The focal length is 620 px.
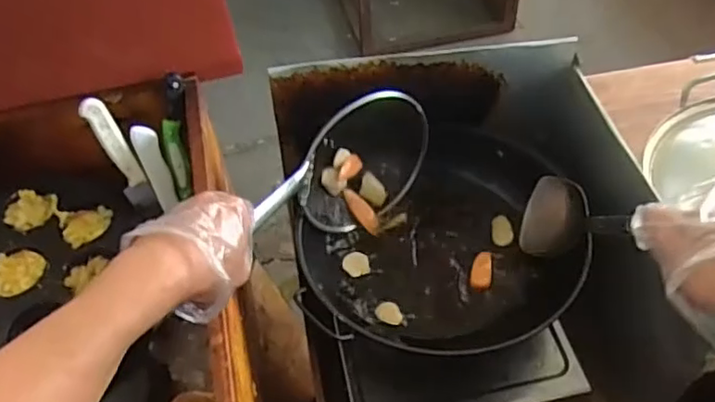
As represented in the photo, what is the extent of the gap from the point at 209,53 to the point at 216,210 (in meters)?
0.374

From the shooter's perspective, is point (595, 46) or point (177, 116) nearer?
point (177, 116)

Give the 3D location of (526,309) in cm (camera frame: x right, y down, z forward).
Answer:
(19.4, 12.5, 71.2)

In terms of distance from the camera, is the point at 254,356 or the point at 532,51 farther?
the point at 254,356

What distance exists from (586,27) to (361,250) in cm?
194.3

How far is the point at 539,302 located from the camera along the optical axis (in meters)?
0.707

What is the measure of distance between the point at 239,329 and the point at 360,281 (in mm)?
173

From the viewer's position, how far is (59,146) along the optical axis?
0.799m

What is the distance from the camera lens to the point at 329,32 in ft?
7.896

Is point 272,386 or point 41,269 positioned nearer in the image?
point 41,269

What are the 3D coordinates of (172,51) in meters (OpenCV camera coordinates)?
(-0.241, -0.195, 0.808)

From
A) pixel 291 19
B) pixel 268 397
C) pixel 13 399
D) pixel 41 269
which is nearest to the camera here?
pixel 13 399

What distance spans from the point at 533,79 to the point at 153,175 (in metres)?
0.488

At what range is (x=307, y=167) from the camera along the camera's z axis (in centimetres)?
69.1

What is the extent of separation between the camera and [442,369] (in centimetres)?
74.4

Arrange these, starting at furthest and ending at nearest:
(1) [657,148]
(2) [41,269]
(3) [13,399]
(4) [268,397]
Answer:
(4) [268,397], (1) [657,148], (2) [41,269], (3) [13,399]

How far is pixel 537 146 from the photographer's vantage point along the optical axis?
801 millimetres

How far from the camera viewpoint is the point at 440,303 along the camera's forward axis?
2.421 ft

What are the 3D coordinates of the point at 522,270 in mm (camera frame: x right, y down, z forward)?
(203, 85, 762)

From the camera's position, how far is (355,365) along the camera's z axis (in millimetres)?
742

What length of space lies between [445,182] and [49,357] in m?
0.563

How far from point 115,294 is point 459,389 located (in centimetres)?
46.6

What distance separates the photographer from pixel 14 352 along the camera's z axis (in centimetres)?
35.2
